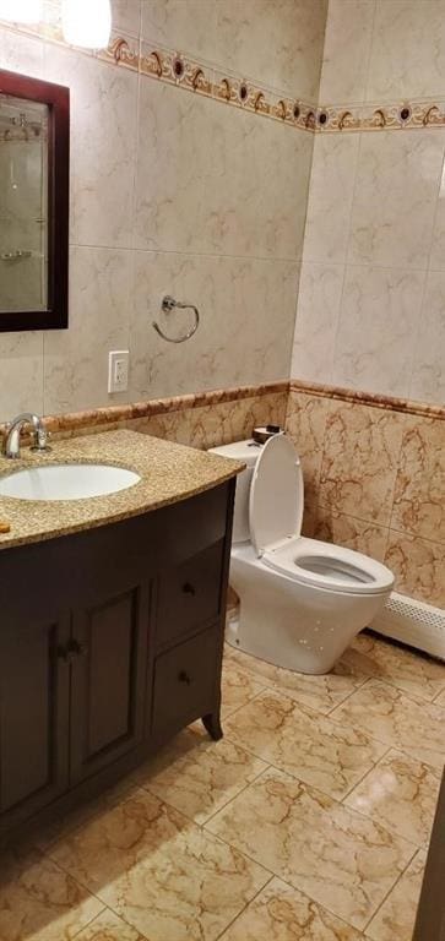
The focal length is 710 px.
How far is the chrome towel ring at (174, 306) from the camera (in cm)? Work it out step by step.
Edge pixels: (184, 302), (169, 343)
Real size ≈ 13.7 cm
Apparent size = √((184 − 169)² + (343 − 302)²) = 44 px
Distance = focal length × real size / apparent size = 710 × 13.7 / 44 = 221.1 cm
